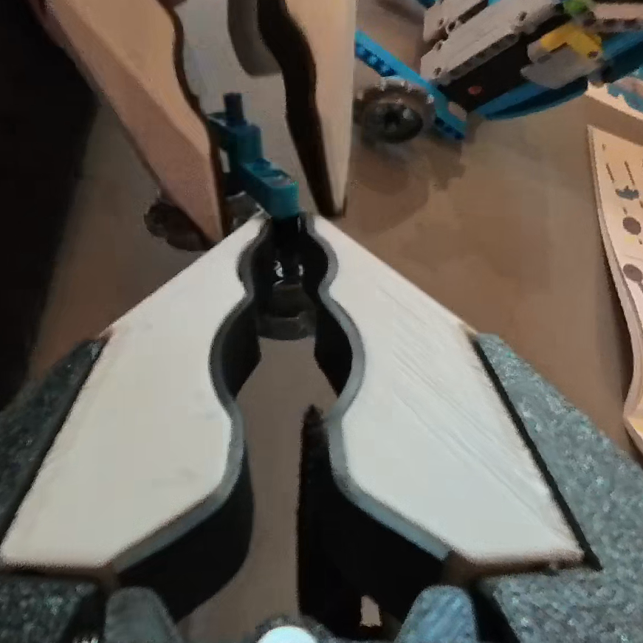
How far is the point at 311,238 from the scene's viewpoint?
122 mm

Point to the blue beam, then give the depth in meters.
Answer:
(252, 168), 0.148 meters

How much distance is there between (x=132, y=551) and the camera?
0.065m

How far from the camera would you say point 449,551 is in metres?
0.067

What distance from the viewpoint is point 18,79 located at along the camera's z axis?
0.201 m

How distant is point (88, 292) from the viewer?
21.7 cm

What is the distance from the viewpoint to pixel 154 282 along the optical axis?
230 mm

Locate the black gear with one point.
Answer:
[280,291]

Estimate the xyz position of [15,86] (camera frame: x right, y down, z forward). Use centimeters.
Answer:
(-10.9, -8.4, 20.0)

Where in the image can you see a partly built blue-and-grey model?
(568,4)

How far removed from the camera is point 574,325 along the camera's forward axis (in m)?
0.334

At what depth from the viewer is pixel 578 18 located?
24.3 cm
